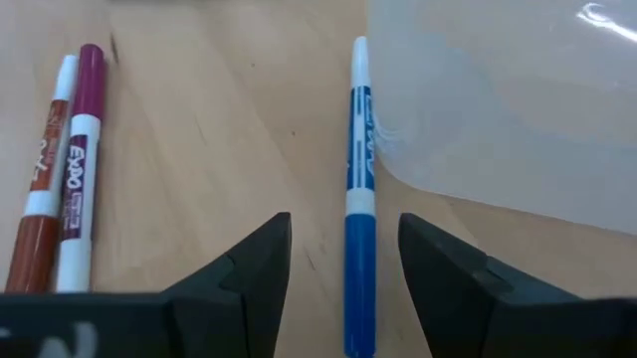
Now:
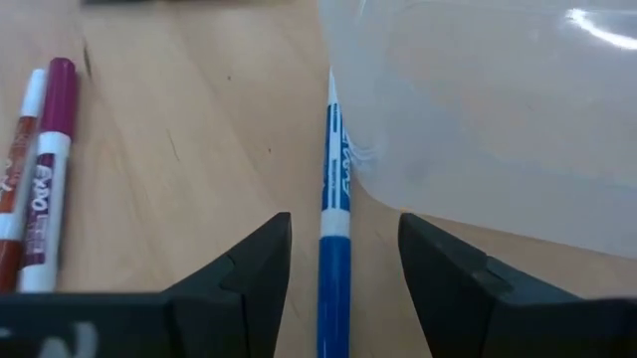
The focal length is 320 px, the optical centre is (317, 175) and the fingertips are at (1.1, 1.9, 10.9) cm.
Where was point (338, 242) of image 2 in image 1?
[363, 220]
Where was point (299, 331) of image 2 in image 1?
[325, 311]
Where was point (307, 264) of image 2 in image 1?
[333, 241]
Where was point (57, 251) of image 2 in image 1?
[91, 226]
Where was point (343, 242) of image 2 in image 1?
[368, 220]
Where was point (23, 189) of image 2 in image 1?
[58, 168]
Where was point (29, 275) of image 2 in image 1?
[66, 249]
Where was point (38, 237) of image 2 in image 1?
[74, 213]
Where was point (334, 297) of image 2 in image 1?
[360, 276]
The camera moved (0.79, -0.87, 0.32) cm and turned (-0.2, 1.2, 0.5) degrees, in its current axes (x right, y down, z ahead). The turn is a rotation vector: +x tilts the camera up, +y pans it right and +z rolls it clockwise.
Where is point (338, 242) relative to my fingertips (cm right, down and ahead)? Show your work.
Match in image 1: (363, 220)
Lens distortion: small
Without the rotation = (363, 220) rotated by (0.2, -1.2, -0.5) degrees = (357, 218)
Disparity in y = 218 - 242 = -24 px
Pixels from centre = 218 - 175 = 43 px
Depth = (focal length * move down - pixels from centre * move ahead) / disparity = (320 * (-0.87) - 43 * 0.32) / (-24) = (-278.4 - 13.76) / (-24) = -292.16 / (-24) = 12.2 cm
Right of the camera = (x - centre x) * depth / focal length = (338 - 317) * 12.2 / 320 = 0.8 cm
Down from the camera = (y - centre y) * depth / focal length = (242 - 175) * 12.2 / 320 = 2.6 cm
From the fingertips = (right, down, depth) - fingertips = (0.8, 2.6, 12.2) - (1.1, 1.9, 10.9) = (-0.3, 0.7, 1.3) cm
Would closing now pinch that exact spot? maybe
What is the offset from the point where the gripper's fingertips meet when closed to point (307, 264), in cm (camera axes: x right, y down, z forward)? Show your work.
Match in image 1: (333, 241)
Lens distortion: small
Without the rotation = (333, 241) rotated by (0.2, -1.2, -0.5) degrees = (327, 240)
Disparity in y = 240 - 264 = -24 px
Pixels from centre = 240 - 175 = 65 px
Depth = (focal length * move down - pixels from centre * move ahead) / disparity = (320 * (-0.87) - 65 * 0.32) / (-24) = (-278.4 - 20.8) / (-24) = -299.2 / (-24) = 12.5 cm
Right of the camera = (x - centre x) * depth / focal length = (307 - 317) * 12.5 / 320 = -0.4 cm
Down from the camera = (y - centre y) * depth / focal length = (264 - 175) * 12.5 / 320 = 3.5 cm
From the fingertips = (right, down, depth) - fingertips = (-0.4, 3.5, 12.5) - (1.1, 1.9, 10.9) = (-1.5, 1.6, 1.6) cm
Would closing now pinch that exact spot? no
